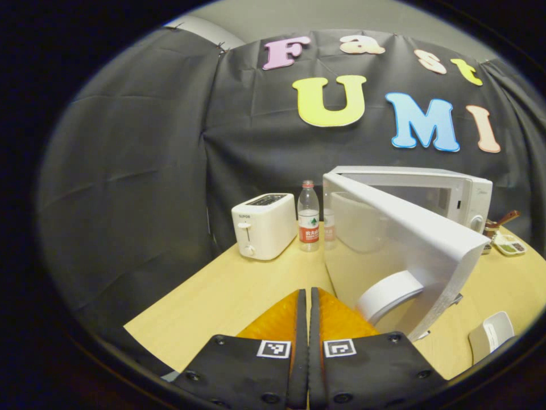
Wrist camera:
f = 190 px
1. The white toaster at [263, 225] and the open door at [397, 238]: which one is nearer to the camera?
open door
2. The point at [446, 121] and the point at [363, 207]: which one is nearer to the camera?
point at [363, 207]
3. The point at [153, 224] and the point at [437, 253]: which one is nearer to the camera?
point at [437, 253]
